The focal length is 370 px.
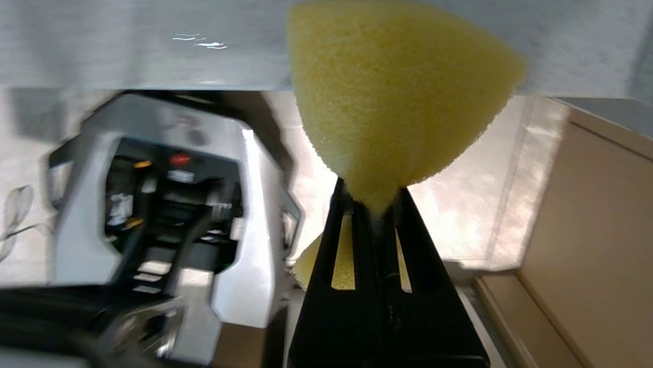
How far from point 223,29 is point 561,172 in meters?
1.227

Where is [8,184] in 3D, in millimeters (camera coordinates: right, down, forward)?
(-947, 2, 1108)

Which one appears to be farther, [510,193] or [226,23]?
[510,193]

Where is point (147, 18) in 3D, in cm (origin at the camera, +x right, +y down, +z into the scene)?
(-7.7, -7.1, 16.1)

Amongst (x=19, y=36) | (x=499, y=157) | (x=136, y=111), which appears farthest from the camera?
(x=499, y=157)

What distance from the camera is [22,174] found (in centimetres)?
110.0

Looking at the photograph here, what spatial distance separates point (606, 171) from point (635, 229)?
16.6 centimetres

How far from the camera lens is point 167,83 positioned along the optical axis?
173 millimetres

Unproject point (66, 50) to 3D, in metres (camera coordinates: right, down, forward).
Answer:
(-0.114, -0.058, 0.164)

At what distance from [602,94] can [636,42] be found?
0.026 metres

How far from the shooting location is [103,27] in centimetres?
16.1

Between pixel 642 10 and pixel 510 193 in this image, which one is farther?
pixel 510 193

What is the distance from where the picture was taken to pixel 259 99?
1023 mm

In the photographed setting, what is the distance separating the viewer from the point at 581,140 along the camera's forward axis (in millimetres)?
1030

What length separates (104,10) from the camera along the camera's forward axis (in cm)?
15.9

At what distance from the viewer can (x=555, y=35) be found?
0.563 ft

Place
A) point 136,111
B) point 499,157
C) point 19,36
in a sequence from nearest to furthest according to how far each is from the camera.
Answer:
1. point 19,36
2. point 136,111
3. point 499,157

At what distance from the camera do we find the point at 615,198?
0.929m

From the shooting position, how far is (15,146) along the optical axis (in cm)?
107.0

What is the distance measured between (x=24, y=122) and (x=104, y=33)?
1.169m

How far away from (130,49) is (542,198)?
4.336 ft

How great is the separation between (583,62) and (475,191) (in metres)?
1.044
